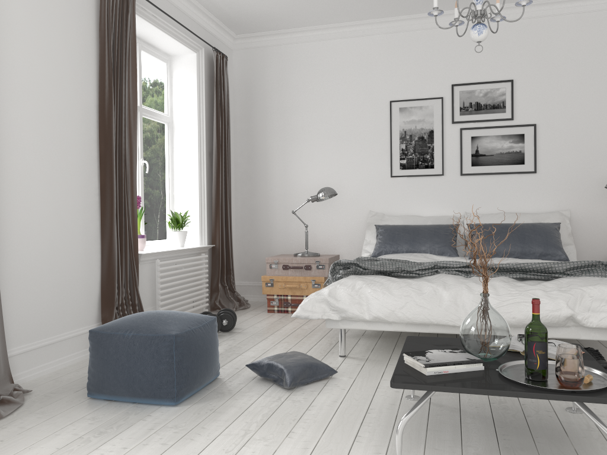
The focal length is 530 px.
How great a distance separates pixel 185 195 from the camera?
17.5ft

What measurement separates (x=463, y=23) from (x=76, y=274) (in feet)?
9.89

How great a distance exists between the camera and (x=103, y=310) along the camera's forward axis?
371 centimetres

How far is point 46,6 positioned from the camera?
327 cm

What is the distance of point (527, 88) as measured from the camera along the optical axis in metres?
5.22

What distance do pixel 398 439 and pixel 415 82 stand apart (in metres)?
4.31

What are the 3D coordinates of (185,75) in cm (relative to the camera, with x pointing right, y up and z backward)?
(-120, 154, -531)

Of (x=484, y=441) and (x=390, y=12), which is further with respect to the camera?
(x=390, y=12)

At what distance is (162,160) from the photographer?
524cm

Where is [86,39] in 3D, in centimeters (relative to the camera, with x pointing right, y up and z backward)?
(-150, 130, -363)

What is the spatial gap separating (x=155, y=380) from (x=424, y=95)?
13.5 ft

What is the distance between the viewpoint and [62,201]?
339 cm

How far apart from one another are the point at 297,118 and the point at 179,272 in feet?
7.49

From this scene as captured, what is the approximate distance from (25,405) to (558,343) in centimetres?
261

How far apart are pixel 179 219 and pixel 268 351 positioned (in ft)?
6.09

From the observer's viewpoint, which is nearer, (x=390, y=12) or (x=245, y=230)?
(x=390, y=12)

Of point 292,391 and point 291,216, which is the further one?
point 291,216

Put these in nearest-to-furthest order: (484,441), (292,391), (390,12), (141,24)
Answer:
(484,441) < (292,391) < (141,24) < (390,12)

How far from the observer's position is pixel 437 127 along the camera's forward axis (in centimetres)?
545

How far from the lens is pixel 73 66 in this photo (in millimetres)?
3502

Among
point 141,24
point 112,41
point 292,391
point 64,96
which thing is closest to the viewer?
point 292,391

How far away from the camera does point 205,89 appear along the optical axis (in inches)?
212

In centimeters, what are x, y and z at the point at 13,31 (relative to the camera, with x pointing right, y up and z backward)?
(-167, 113, -302)
